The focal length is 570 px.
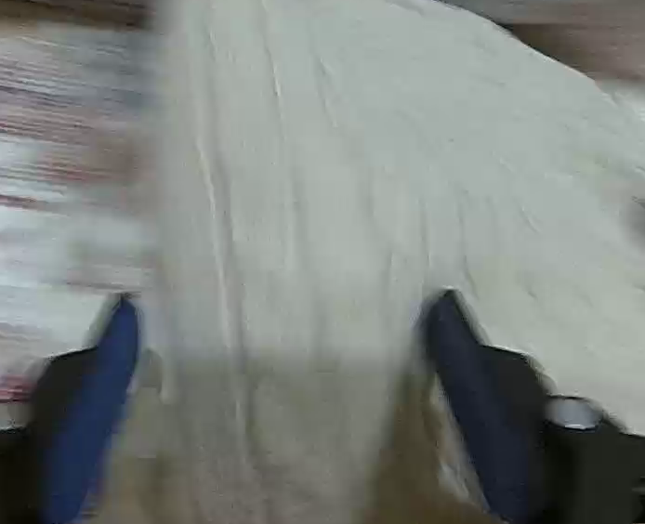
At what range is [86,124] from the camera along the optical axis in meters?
0.163

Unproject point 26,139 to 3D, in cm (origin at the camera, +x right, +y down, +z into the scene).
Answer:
(-8.9, -3.4, 15.2)

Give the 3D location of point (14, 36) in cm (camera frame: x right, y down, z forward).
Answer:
(-10.2, -7.2, 15.8)

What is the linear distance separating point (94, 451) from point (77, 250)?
83 millimetres

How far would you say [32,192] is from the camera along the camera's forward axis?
14.8 centimetres

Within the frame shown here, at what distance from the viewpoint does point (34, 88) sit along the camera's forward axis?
0.158 m

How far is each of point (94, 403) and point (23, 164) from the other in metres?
0.097

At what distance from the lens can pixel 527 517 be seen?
0.230 feet

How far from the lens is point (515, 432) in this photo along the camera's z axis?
8.0 cm

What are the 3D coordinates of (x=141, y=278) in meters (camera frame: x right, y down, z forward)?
(-0.051, 0.005, 0.156)

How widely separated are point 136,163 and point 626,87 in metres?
0.351

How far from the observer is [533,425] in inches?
3.18

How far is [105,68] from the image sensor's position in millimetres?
172

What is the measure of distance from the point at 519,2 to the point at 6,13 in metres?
0.220

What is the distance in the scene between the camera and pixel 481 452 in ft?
0.279

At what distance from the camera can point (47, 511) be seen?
65 millimetres

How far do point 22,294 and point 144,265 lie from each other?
0.118 feet
